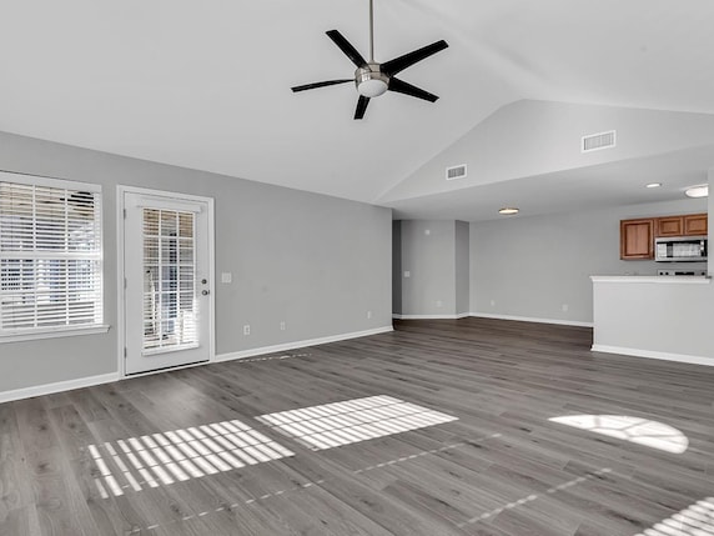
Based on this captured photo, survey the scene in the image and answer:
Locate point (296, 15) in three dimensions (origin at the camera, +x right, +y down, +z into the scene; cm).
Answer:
(-50, -208, 310)

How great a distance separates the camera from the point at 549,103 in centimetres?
464

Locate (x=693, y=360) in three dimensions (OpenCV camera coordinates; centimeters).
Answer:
(430, 118, 476)

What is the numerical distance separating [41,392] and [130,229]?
73.7 inches

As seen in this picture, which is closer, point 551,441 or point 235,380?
point 551,441

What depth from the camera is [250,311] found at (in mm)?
5440

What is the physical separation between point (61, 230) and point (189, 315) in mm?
1634

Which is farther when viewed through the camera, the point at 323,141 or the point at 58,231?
the point at 323,141

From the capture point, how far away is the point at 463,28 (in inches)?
130

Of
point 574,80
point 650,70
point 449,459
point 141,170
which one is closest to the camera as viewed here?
point 449,459

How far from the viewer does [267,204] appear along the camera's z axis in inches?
222

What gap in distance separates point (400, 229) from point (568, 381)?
5.98 metres

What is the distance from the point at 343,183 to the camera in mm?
6064

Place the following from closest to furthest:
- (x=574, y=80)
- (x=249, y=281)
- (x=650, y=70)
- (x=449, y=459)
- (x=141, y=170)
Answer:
1. (x=449, y=459)
2. (x=650, y=70)
3. (x=574, y=80)
4. (x=141, y=170)
5. (x=249, y=281)

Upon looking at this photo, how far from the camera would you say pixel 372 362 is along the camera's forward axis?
16.4ft

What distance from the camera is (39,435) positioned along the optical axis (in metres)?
2.86

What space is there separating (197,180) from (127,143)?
925mm

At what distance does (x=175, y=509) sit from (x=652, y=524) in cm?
237

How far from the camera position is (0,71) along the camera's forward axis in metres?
3.06

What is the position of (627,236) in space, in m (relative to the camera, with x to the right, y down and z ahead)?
(5.29, -0.61, 7.31)

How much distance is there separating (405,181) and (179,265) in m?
3.76

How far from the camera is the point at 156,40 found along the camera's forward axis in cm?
305

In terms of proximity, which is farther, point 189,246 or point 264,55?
point 189,246
